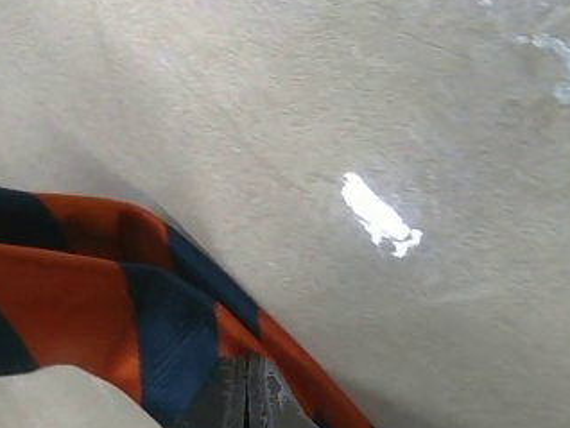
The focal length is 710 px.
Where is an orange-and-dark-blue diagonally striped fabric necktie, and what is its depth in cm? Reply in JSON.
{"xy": [34, 283], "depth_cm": 12.7}
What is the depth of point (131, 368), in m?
0.154
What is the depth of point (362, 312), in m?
0.143
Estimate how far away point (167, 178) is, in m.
0.161
